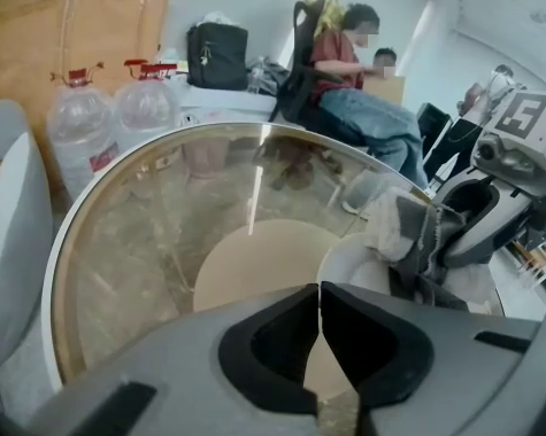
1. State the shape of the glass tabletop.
The glass tabletop is round.
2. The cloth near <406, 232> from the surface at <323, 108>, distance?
~775 mm
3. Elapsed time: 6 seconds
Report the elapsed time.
The elapsed time is 6 seconds.
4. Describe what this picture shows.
A gripper with black fingertips faces a glass-topped table where another robotic gripper holds a grey and white cloth, with large clear bottles, a black bag and seated people in the background.
